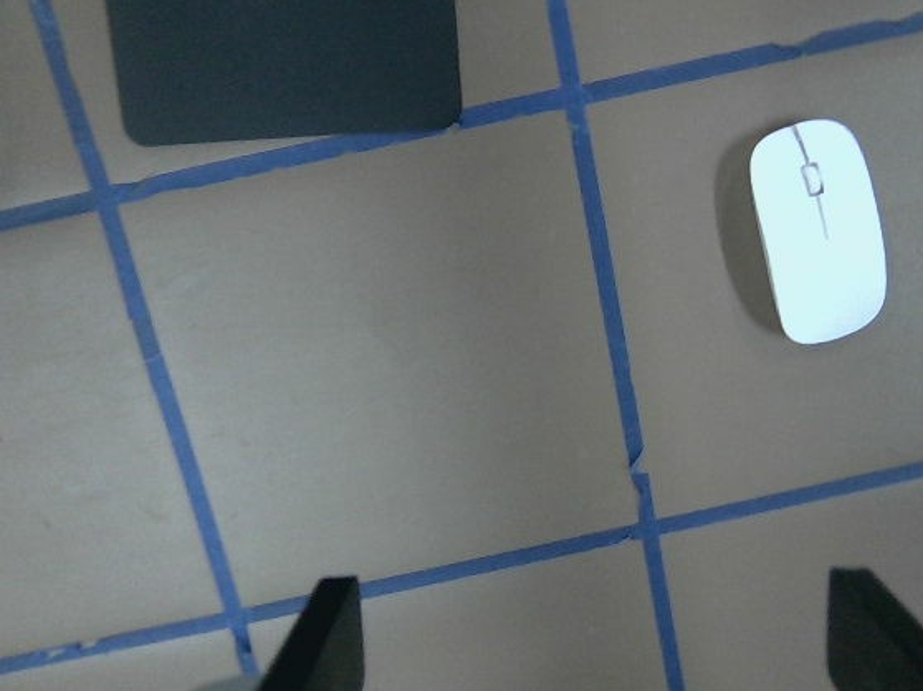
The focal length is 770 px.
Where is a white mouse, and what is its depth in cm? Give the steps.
Location: (814, 195)
Edge pixels: (798, 122), (843, 336)
Size in the image = sqrt((843 - 798)^2 + (336 - 122)^2) = 219 px
Real size ≈ 11.2 cm
Depth = focal length * real size / size in the image = 770 * 11.2 / 219 = 39.4 cm
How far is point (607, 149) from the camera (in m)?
0.388
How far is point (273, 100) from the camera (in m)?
0.374
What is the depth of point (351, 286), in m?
0.397
